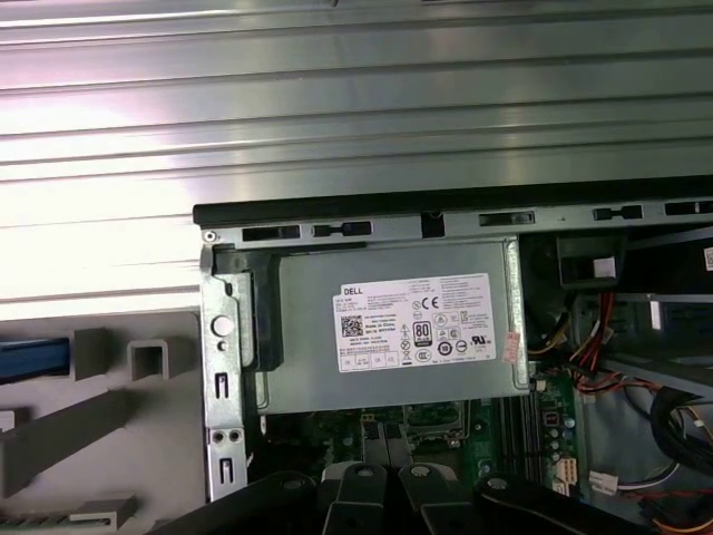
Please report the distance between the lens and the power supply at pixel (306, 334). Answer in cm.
21.3 centimetres
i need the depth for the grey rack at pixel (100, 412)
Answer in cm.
32.5 centimetres
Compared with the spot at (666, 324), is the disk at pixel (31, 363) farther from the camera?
no
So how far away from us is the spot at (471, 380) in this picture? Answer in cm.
21.4 centimetres
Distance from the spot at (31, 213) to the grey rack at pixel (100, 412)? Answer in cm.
18.4 centimetres
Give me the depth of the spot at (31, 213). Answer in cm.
37.3 centimetres
